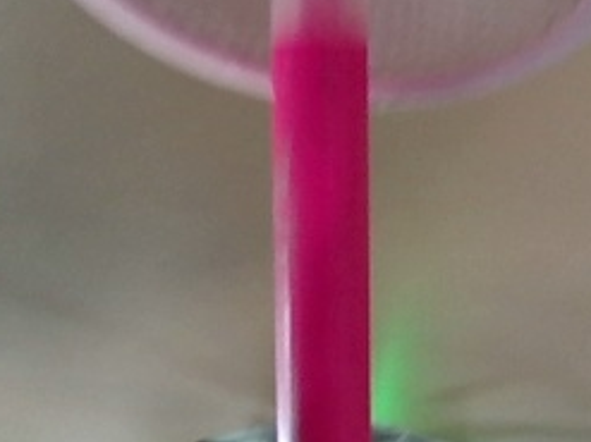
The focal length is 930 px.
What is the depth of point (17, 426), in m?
0.791
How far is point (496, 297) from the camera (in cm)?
46.1
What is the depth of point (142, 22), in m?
0.159
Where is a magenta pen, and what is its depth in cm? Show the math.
Position in the image: (319, 264)
Endpoints: (274, 210), (370, 209)
Span in pixels = √((370 − 274)² + (210 − 209)²) = 96 px
Actual span ≈ 1.5 cm
Depth = focal length × actual span ÷ span in pixels = 930 × 1.5 ÷ 96 = 14.5 cm
